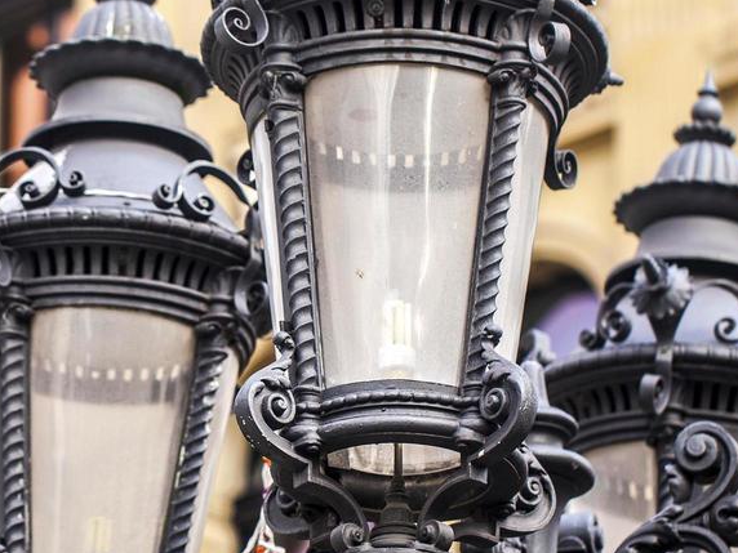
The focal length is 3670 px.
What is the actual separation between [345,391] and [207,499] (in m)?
1.18

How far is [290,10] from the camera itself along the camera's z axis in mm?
5705

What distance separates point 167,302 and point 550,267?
1124 cm

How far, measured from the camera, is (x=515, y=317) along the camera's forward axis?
5624 mm

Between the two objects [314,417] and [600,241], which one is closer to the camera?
[314,417]

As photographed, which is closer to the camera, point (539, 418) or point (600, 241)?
point (539, 418)

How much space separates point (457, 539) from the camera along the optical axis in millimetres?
5637

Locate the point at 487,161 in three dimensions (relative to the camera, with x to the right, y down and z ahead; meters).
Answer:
(0.18, -0.18, 5.63)

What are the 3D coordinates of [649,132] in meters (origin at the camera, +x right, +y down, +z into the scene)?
(1.30, -0.67, 17.08)

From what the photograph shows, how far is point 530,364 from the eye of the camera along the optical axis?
5880 mm

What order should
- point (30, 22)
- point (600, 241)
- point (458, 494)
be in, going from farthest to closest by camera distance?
point (30, 22)
point (600, 241)
point (458, 494)

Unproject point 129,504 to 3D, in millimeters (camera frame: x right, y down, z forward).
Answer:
(-413, 394, 6326)

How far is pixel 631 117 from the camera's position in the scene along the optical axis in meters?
17.2

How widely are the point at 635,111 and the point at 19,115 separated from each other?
4.73 metres

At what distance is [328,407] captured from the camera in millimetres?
5351

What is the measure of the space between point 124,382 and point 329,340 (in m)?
1.08

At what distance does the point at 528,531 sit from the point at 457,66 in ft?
2.39

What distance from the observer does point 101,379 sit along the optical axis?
21.1 feet

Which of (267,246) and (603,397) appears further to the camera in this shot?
(603,397)

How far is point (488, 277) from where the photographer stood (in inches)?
216

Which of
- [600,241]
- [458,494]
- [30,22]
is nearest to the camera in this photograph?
[458,494]

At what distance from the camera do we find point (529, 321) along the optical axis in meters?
17.9

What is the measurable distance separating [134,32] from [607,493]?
1329 millimetres
